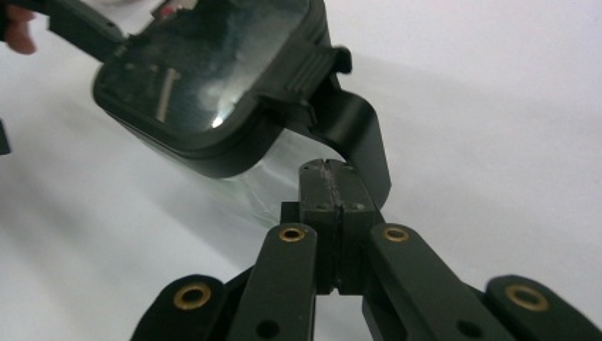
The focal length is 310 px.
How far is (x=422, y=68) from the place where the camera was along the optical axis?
0.622 ft

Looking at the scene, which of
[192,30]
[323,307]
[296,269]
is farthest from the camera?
[323,307]

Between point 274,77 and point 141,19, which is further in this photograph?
point 141,19

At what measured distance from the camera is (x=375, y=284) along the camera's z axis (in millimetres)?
70

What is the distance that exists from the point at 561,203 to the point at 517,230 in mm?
23

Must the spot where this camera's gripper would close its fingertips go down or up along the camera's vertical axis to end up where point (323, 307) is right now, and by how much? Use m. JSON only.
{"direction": "down", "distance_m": 0.055}

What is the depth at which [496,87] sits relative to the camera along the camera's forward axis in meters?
0.170

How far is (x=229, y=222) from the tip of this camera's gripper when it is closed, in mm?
80

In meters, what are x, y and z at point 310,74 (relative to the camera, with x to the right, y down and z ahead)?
(0.003, -0.028, 0.092)

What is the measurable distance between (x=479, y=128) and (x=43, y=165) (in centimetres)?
30.2

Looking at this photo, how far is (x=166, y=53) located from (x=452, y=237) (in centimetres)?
14.3

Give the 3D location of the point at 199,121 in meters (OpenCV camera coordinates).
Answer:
(-0.032, -0.016, 0.098)

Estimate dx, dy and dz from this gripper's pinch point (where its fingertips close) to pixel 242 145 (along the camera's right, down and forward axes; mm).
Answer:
(-28, -14, -13)

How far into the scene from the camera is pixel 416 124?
0.172 meters

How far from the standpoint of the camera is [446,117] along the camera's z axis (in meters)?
0.169

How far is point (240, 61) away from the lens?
10.3cm

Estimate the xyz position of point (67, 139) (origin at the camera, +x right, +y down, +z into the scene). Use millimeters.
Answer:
(-185, -24, 244)

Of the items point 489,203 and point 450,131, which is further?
point 450,131

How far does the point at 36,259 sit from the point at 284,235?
21.0 centimetres

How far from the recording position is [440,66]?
0.187 meters

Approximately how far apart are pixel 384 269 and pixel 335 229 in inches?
0.72

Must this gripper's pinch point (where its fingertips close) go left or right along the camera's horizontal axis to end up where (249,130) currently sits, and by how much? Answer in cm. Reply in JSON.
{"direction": "left", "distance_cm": 2.5}

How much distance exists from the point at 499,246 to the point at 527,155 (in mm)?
49

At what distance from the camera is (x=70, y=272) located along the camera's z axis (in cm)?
18.4

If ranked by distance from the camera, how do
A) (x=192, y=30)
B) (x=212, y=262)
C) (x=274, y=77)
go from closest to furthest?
(x=274, y=77) → (x=192, y=30) → (x=212, y=262)

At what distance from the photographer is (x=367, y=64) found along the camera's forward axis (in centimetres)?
20.3

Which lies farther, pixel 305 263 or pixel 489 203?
pixel 489 203
